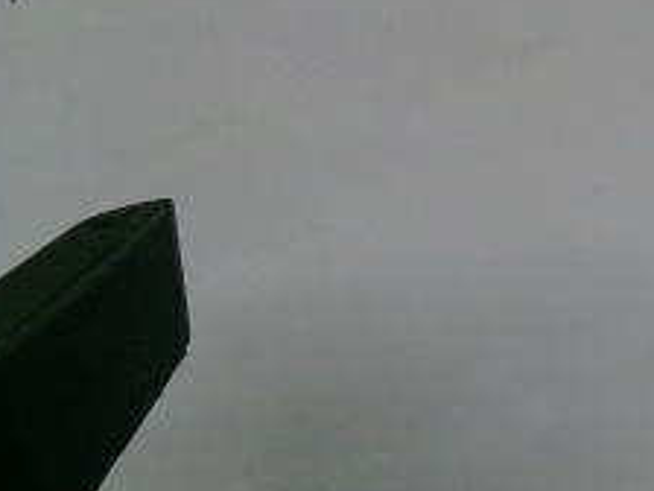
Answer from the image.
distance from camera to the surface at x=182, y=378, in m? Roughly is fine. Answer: 0.16m
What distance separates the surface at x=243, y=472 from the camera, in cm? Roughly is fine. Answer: 15cm
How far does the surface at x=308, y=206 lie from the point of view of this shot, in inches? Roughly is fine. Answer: 8in
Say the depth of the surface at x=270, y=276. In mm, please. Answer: 181mm
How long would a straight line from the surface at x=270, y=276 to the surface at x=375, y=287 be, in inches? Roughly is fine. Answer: 1in
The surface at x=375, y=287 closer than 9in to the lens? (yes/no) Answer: yes
